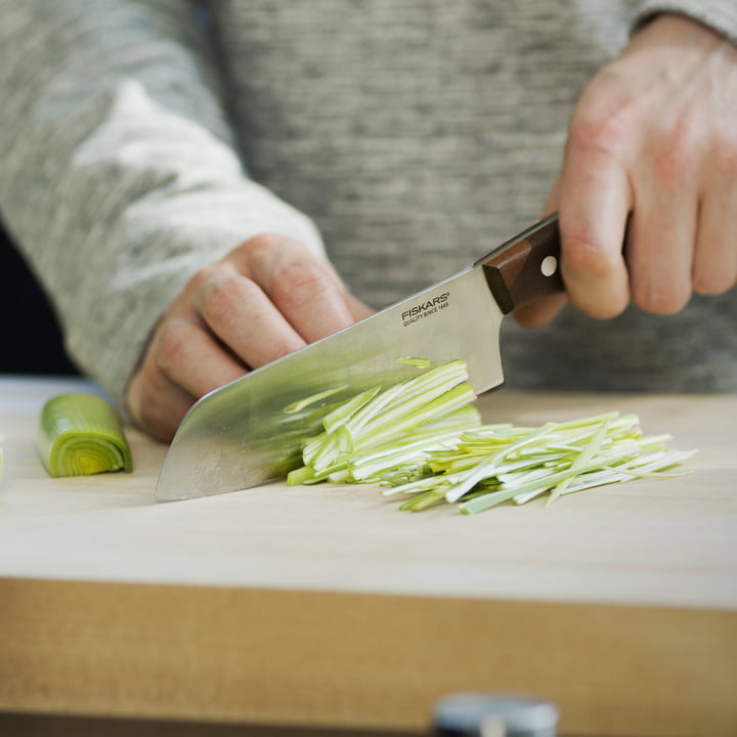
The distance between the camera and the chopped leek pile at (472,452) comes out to 59.4 cm.
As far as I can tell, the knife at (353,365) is 61.3 cm from the camera.
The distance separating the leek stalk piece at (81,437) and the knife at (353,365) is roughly 11.6 cm.
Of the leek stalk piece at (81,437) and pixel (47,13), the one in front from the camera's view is the leek stalk piece at (81,437).
